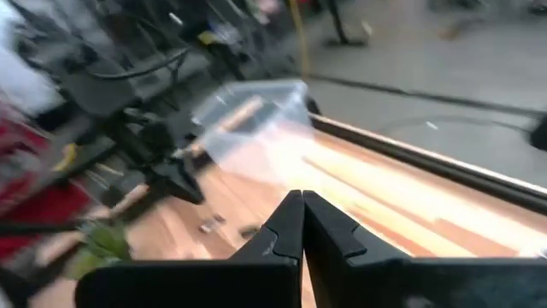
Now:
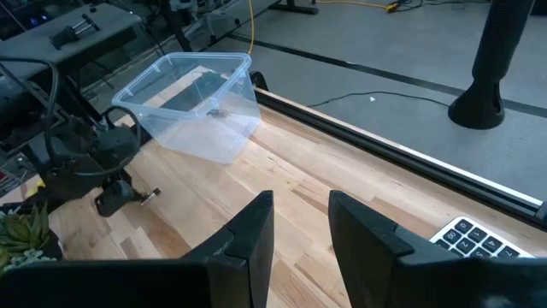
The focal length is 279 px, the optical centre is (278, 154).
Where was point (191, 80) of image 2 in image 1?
[252, 111]
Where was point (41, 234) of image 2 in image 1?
[121, 244]
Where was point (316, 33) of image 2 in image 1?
[369, 64]
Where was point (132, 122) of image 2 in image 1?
[198, 149]
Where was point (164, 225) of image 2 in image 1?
[223, 242]
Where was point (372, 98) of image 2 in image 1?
[433, 125]
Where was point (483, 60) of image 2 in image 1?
out of view
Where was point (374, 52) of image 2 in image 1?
[432, 77]
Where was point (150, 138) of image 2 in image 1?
[213, 163]
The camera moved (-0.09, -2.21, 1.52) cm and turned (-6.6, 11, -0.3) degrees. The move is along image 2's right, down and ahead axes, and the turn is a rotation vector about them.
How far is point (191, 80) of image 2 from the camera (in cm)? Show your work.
Same point in image 1: (252, 111)
Lens distortion: small
Corrected for the turn = (252, 111) rotated by (6.6, -11, 0.3) degrees = (195, 75)
Disparity in y = 75 - 80 = -5 px, too small to triangulate
Depth by eye ~ 67.1 cm
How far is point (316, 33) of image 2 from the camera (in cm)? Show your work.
Same point in image 1: (369, 64)
Lens distortion: small
Corrected for the turn = (369, 64) rotated by (6.6, -11, 0.3) degrees = (316, 32)
Disparity in y = 32 - 33 = -1 px, too small to triangulate
Depth by eye ~ 279.3 cm
